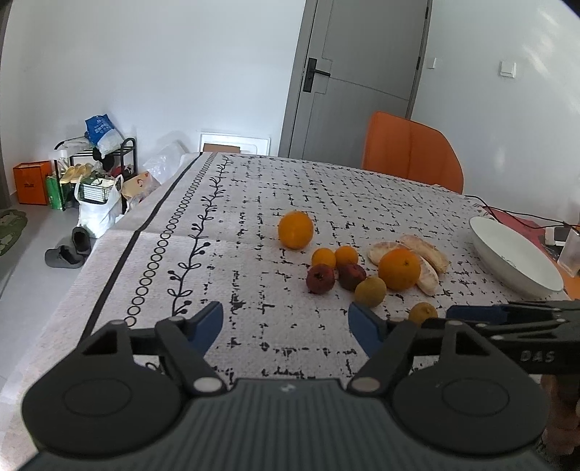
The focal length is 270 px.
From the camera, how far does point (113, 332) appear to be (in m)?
0.078

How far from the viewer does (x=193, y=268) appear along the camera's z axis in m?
0.227

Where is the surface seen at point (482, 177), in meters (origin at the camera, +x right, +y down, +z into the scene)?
(0.948, -0.317, 1.043)

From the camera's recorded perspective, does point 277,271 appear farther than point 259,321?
Yes

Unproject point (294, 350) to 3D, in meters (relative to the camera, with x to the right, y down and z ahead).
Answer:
(0.004, 0.073, 0.172)

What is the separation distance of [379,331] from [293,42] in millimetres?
1792

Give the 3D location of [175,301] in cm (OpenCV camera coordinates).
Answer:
(-8.6, 4.5, 19.0)

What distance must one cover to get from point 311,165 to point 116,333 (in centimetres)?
53.1

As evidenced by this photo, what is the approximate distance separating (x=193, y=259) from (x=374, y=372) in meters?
0.206

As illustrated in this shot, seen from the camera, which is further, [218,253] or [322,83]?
[322,83]

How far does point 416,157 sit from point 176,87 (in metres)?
1.478

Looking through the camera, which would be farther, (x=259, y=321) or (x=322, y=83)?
(x=322, y=83)

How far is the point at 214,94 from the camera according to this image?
148.6 cm

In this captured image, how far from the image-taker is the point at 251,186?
405 mm

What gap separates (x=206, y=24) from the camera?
1215 millimetres

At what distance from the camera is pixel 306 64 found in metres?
1.431

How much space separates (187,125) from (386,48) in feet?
4.763

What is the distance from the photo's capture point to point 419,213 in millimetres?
429

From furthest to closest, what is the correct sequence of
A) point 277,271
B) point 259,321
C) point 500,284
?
point 500,284 > point 277,271 > point 259,321

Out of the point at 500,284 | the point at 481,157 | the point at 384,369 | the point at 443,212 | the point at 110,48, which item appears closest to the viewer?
the point at 384,369

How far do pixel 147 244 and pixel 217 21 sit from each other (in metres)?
1.715

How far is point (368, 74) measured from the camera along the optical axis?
1.489 metres

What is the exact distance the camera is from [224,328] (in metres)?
0.176
